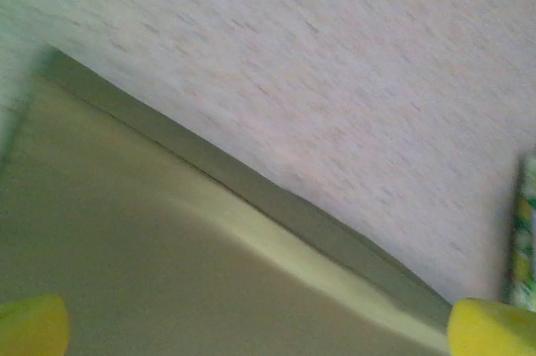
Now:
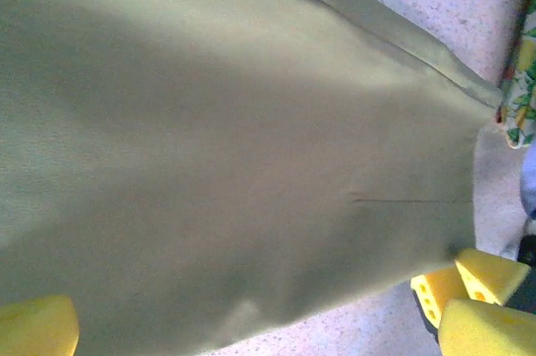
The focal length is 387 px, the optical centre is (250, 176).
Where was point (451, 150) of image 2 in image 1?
hidden
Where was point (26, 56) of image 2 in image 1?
[119, 338]
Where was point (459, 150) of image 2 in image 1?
hidden
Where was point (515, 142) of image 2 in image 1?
hidden
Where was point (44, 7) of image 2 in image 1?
[134, 307]
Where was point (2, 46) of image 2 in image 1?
[106, 335]
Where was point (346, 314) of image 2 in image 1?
out of view
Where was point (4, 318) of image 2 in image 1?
on the gripper
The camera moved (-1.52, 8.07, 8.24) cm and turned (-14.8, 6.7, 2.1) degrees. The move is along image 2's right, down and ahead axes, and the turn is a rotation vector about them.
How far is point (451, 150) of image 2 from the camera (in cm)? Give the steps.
Same point in image 1: hidden, so can't triangulate
Depth by eye ≈ 31.7 cm
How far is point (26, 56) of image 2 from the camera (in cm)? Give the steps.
Same point in image 1: (119, 338)
Lens distortion: small
Corrected for the turn = (119, 338) rotated by (14.8, -6.7, -2.1) degrees = (82, 240)
Disparity in y = 240 - 56 = 184 px
Pixels from centre = 240 - 176 = 64 px
Depth = (focal length · move down - pixels from centre · move ahead) / disparity = (387 · 8.07 - 64 · 8.24) / 184 = (3123.09 - 527.36) / 184 = 2595.73 / 184 = 14.1 cm
